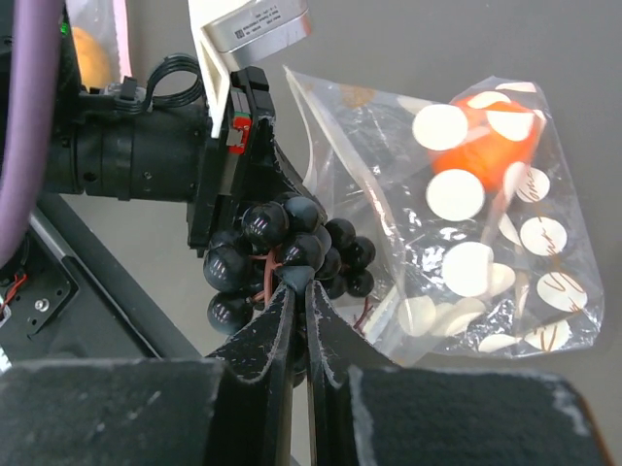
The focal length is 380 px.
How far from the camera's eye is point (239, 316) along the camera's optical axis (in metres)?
0.15

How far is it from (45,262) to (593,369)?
1.710 feet

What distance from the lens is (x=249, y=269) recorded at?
0.494 ft

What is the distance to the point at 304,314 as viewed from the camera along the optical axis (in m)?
0.11

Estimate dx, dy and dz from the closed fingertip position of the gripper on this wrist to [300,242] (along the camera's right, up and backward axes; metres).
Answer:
(0.000, 0.018, -0.002)

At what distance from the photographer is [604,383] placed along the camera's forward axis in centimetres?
26.0

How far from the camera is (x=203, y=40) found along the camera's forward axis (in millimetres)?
151

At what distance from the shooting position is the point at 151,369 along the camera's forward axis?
34mm

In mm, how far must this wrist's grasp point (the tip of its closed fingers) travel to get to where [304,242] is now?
18

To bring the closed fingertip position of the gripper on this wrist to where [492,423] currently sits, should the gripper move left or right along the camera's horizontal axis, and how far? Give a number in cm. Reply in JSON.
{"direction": "right", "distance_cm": 1.9}

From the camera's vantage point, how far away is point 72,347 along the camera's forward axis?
38.7cm

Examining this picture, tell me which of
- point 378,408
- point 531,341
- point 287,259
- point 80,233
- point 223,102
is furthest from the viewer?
point 80,233

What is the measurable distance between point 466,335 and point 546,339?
0.183 feet

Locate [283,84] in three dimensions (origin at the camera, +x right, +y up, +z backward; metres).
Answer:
(-0.030, 0.163, -0.408)

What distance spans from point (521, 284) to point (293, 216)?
0.21 metres

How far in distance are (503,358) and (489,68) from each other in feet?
0.84

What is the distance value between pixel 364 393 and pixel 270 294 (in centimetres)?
12.0

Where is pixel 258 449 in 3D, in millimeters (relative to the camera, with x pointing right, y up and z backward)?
(-7, -30, -53)

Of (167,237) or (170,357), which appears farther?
(167,237)

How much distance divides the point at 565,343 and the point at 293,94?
1.072 feet

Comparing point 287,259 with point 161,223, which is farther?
point 161,223

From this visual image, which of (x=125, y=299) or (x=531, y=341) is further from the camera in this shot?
(x=125, y=299)

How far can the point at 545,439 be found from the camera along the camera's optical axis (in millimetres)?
30

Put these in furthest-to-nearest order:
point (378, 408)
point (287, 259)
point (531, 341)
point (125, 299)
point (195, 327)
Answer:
1. point (125, 299)
2. point (195, 327)
3. point (531, 341)
4. point (287, 259)
5. point (378, 408)

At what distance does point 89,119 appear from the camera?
0.584 ft

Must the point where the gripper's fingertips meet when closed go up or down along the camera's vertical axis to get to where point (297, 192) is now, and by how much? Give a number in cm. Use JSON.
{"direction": "up", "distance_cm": 4.8}

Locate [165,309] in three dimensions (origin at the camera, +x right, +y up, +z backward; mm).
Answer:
(-143, -72, -375)
